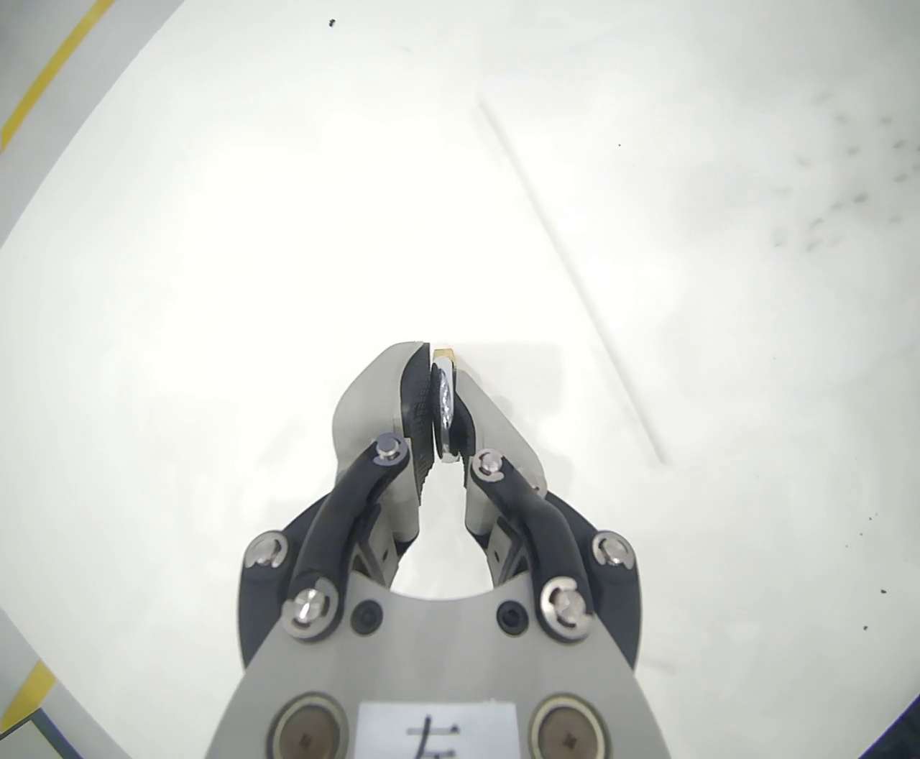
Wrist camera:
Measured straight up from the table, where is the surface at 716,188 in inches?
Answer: 0.0 in
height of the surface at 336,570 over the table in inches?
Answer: 4.0 in
